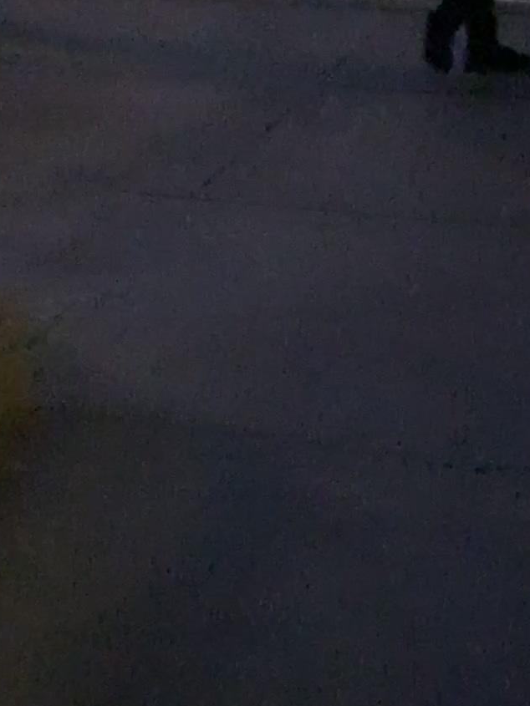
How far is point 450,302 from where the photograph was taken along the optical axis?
11.4 feet

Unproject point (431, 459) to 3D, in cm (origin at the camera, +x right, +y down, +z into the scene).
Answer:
(35, 22, 277)

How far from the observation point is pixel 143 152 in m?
4.71

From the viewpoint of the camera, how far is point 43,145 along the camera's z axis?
15.7ft

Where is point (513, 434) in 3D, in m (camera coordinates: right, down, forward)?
(0.53, 0.17, 2.85)

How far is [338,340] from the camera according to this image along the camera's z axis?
3300 millimetres

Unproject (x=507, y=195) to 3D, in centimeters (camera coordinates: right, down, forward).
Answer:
(75, -49, 421)

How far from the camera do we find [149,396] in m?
3.05

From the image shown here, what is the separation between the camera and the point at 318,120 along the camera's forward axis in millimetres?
4978

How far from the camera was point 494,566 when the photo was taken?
2412mm

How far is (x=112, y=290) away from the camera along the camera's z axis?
362 centimetres

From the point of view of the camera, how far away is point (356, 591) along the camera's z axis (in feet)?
7.70
